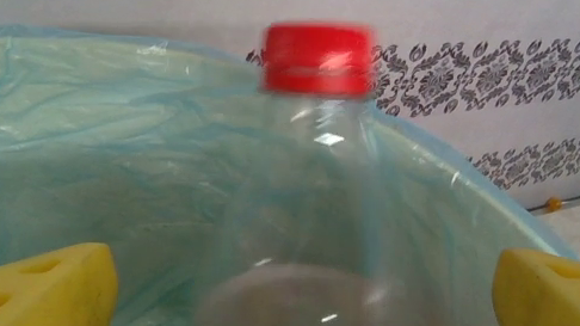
<question>right shift needed to reach the bin at (47,130)?</question>
<answer>No.</answer>
<question>Tell me the along-axis distance from the gripper's tips to the red-capped bottle at (315,202). Answer in inches. Leave out the unit.</question>
<answer>2</answer>
<question>camera to the bin at (47,130) distance pls
Answer in inches. Leave out the unit.</question>
<answer>6</answer>
